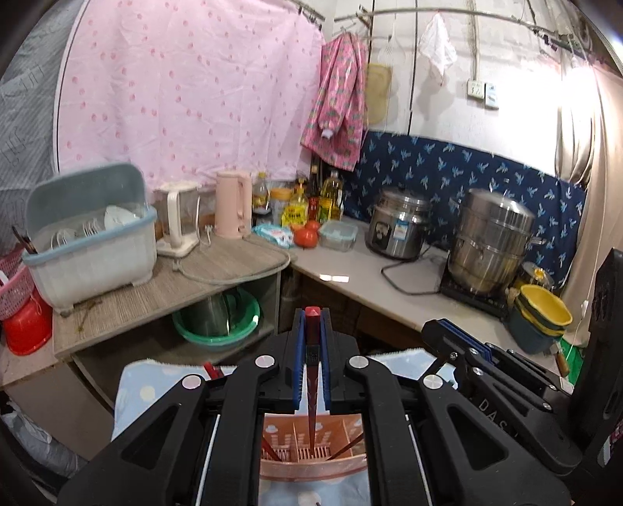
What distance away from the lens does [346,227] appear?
1015mm

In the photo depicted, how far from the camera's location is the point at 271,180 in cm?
114.9

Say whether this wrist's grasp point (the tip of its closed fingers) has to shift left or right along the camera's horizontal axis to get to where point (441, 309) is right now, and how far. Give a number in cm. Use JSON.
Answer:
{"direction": "right", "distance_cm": 40.5}

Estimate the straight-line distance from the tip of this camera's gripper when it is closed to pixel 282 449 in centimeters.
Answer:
32.3

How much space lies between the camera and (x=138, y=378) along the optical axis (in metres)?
0.34

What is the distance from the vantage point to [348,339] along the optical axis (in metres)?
0.09

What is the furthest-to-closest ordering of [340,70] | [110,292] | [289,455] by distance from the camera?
[340,70] → [110,292] → [289,455]

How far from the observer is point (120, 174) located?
1.619ft

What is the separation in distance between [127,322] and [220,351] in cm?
42.6

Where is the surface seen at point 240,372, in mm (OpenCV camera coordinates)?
(-23, 39, 68)

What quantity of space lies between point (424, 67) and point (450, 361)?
4.540 feet

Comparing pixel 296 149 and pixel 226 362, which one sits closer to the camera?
pixel 226 362

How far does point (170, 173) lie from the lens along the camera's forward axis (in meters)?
0.71

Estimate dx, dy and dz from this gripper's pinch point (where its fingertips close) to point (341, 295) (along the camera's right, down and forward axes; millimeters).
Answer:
(111, 127, 763)

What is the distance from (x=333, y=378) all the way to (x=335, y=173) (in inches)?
42.37

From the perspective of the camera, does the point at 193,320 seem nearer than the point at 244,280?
No

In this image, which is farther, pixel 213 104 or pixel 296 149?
pixel 296 149

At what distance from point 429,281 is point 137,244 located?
3.058 ft

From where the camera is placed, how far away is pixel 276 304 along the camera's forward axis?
928 mm

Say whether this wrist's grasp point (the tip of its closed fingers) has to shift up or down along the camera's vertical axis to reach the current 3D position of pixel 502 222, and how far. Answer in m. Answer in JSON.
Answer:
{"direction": "up", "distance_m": 0.124}

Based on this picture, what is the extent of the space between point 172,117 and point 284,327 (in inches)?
39.74

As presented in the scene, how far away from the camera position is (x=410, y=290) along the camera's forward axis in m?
0.74

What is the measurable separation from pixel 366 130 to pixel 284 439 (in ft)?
4.16

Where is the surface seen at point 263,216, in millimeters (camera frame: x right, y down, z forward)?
(-218, -159, 1041)

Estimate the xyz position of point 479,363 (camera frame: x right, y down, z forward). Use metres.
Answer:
(0.090, 0.059, 0.095)

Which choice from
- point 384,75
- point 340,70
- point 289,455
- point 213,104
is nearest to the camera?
point 289,455

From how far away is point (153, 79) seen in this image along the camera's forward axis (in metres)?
0.48
